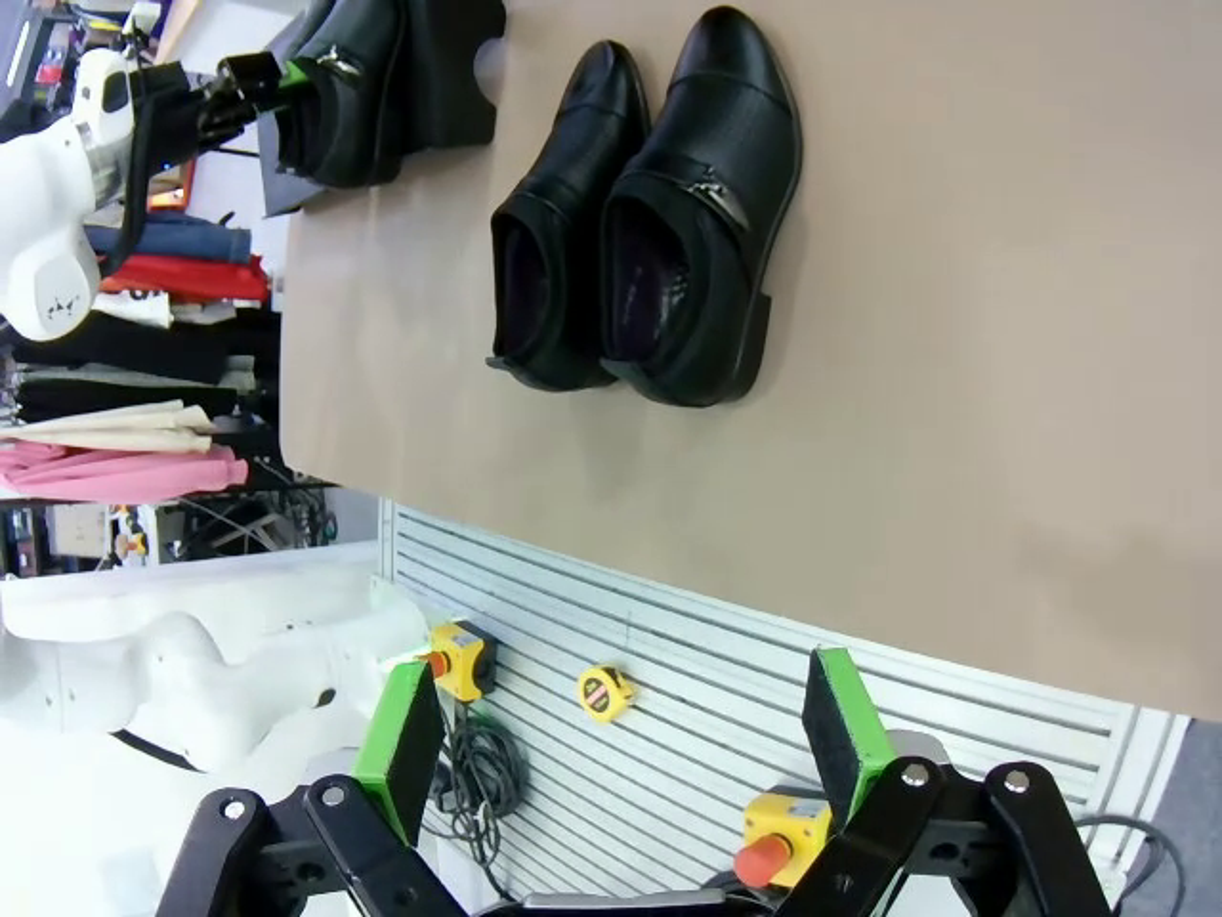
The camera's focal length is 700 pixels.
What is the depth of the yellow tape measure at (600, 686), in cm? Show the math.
Actual size ~ 6.0 cm
Opposite edges: (588, 669), (619, 715)
Size in the image = sqrt((619 - 588)**2 + (715 - 669)**2) = 55 px
Distance from the camera = focal length * actual size / size in the image = 700 * 6.0 / 55 = 76.4 cm
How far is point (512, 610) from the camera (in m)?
0.839
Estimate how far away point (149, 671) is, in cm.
64.2
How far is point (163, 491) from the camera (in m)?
1.531
